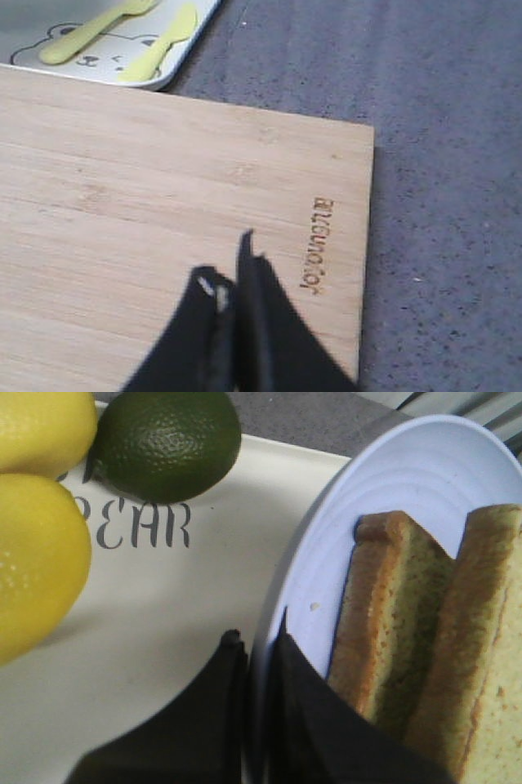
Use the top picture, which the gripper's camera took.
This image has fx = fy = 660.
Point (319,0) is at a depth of sixty-four centimetres.
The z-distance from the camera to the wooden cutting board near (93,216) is thirty-three centimetres.
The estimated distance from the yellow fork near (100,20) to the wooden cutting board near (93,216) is twenty-six centimetres.
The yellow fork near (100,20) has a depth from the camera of fifty-four centimetres.
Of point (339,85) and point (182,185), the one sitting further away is point (339,85).
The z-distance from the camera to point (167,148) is thirty-eight centimetres.
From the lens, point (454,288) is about thirty-four centimetres away.
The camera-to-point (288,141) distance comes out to forty centimetres.
